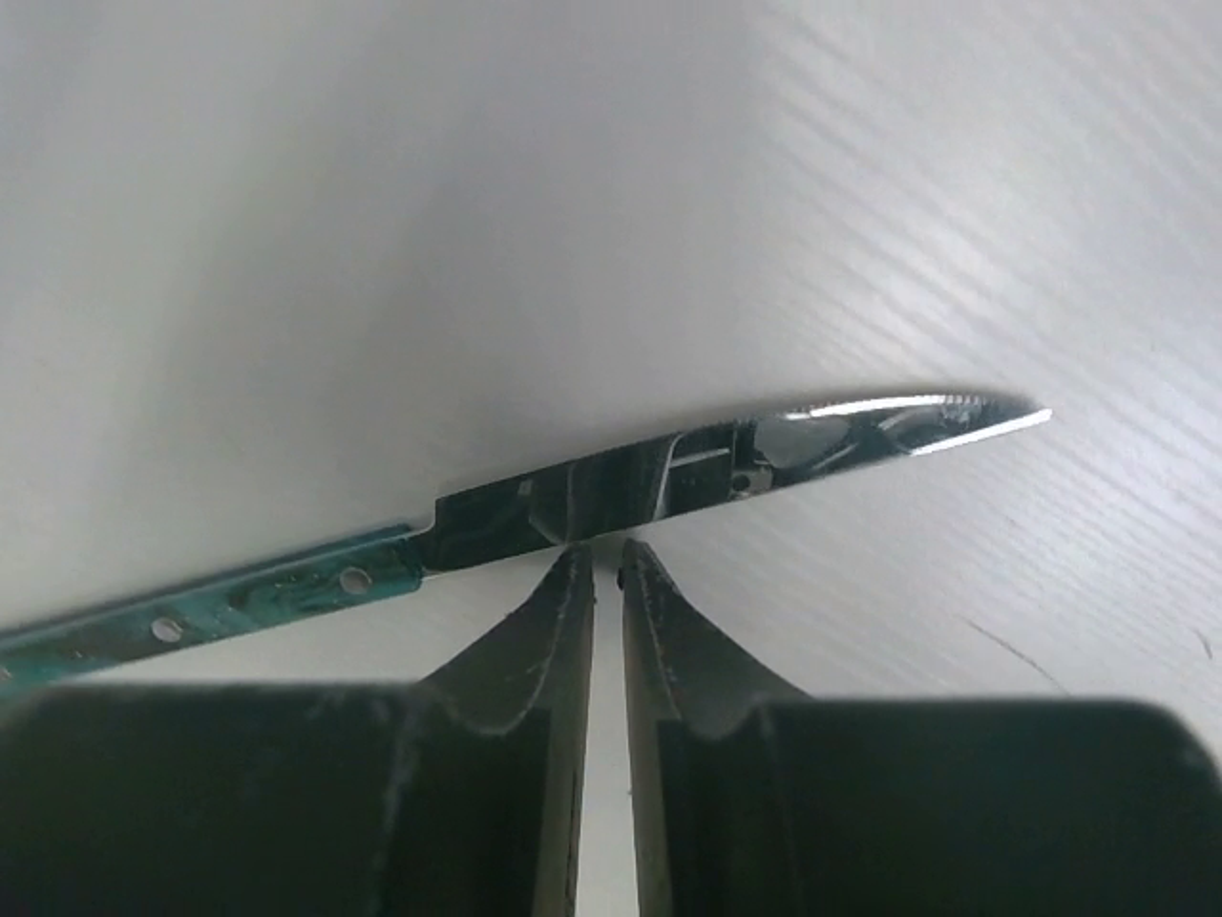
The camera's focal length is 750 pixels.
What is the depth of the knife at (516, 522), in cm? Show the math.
Physical span ≈ 1.5 cm
Endpoints: (505, 479), (524, 553)
Span in the image = √((524 − 505)² + (553 − 479)²) = 76 px
Distance from the camera = focal length × physical span ÷ span in the image = 750 × 1.5 ÷ 76 = 14.8 cm
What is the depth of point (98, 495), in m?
0.150
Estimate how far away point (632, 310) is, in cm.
12.6
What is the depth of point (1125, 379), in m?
0.127
